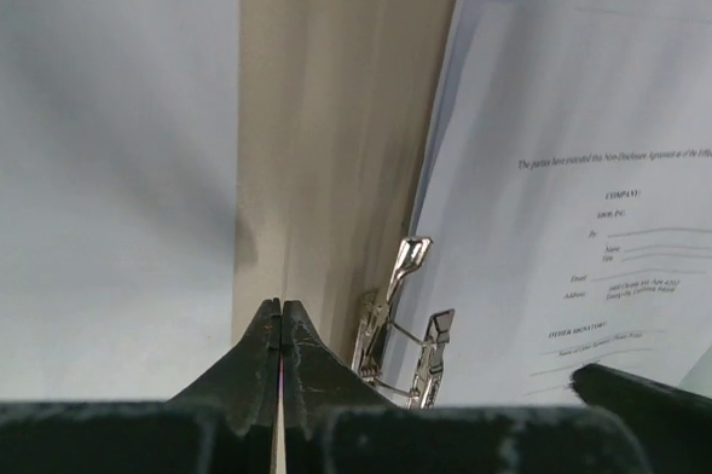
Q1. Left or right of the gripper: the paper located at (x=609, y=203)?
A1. right

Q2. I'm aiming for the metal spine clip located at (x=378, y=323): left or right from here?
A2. right

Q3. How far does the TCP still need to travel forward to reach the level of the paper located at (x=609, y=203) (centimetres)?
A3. 6.7

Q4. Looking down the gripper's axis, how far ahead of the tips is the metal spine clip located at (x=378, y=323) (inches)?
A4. 0.6

